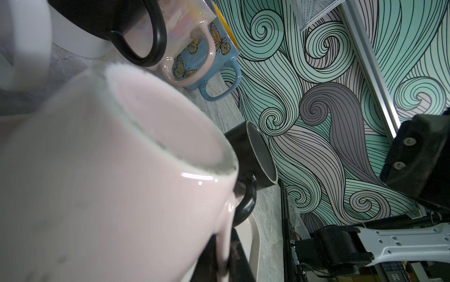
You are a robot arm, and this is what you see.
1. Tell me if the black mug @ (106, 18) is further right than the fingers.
no
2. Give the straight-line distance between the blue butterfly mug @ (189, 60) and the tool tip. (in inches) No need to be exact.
The fingertips are 10 in from the blue butterfly mug @ (189, 60).
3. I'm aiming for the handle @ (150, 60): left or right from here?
Left.
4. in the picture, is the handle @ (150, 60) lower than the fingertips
No.
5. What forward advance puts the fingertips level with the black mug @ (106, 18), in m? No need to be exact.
0.10 m forward.
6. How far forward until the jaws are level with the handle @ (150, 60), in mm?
Approx. 98 mm.
